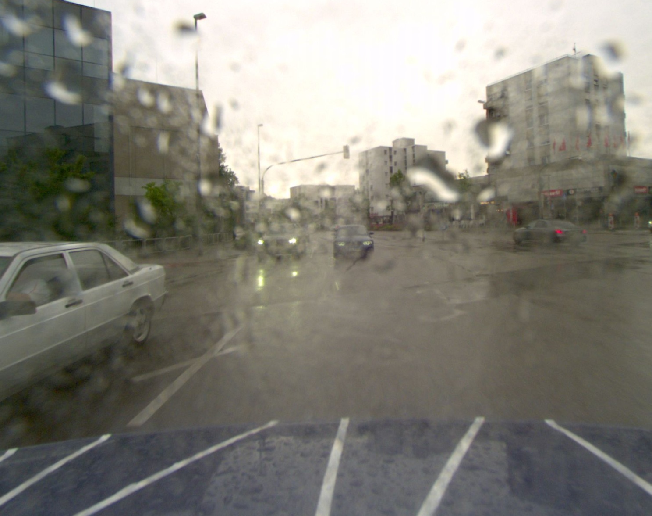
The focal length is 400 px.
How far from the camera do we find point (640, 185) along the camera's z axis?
44168 mm

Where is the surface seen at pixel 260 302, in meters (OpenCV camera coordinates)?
(-1.30, 0.88, 8.32)

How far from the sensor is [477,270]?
1299 centimetres

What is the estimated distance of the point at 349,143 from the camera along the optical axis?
1054 inches

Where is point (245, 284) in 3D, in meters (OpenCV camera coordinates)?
(-2.11, 0.68, 10.87)

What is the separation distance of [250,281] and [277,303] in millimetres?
3745

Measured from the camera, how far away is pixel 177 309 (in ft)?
26.7

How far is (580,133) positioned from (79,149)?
2334 inches

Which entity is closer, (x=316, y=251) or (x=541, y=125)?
(x=316, y=251)

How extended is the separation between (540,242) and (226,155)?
4424 cm

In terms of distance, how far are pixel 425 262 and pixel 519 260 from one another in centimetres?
370

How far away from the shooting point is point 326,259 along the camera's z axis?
17.6m

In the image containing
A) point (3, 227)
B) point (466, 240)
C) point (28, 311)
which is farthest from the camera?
point (466, 240)

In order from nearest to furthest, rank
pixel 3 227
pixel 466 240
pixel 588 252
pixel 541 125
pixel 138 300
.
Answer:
pixel 138 300
pixel 588 252
pixel 3 227
pixel 466 240
pixel 541 125

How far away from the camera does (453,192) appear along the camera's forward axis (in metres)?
60.2

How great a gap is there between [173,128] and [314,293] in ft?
115

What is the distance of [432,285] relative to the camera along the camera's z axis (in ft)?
33.5

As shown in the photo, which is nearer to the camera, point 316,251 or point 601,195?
point 316,251

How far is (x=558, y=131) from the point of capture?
53884 mm

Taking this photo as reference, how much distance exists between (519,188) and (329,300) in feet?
168

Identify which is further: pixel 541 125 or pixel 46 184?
pixel 541 125

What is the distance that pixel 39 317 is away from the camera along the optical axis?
399 cm

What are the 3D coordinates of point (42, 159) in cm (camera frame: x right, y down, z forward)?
(-1637, -577, 2356)
